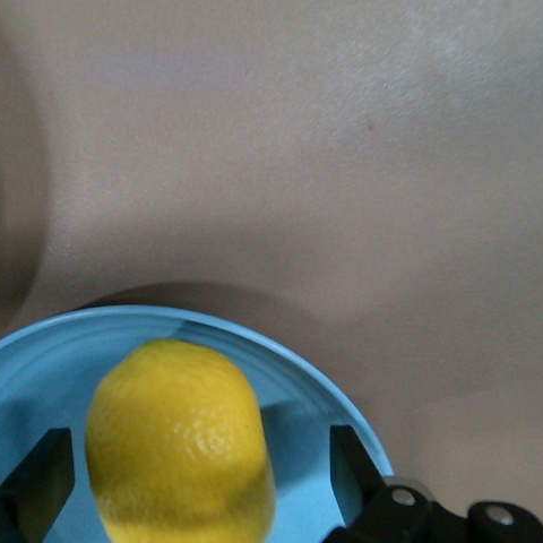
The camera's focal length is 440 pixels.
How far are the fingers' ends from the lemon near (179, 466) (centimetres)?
around 4.1cm

